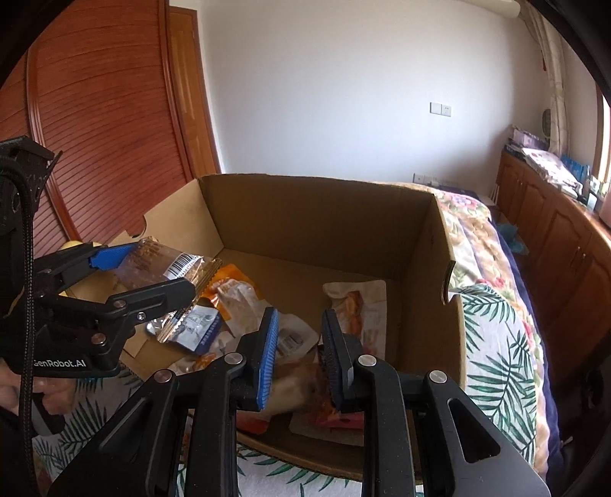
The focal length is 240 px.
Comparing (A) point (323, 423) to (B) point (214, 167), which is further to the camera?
(B) point (214, 167)

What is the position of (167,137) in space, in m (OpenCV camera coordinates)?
(-0.630, -0.552, 0.894)

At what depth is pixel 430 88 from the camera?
1.171m

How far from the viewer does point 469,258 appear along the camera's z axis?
0.648 meters

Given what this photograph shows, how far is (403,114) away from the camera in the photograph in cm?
138.4

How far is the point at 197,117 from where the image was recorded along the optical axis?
165.7cm

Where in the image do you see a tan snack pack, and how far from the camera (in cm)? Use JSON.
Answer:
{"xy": [296, 386], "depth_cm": 16.0}

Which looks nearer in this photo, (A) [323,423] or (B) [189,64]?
(A) [323,423]

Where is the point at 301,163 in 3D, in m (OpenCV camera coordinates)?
(0.021, -0.772, 1.913)

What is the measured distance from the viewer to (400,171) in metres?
1.675

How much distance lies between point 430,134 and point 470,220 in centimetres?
98.9

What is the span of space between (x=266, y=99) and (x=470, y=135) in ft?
5.379

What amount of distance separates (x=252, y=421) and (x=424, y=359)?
0.479 ft

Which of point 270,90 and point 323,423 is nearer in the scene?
point 323,423

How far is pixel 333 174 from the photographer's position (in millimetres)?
1891

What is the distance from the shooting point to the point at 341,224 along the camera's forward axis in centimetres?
26.2

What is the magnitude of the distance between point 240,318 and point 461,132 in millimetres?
1918

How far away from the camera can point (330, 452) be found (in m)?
0.138
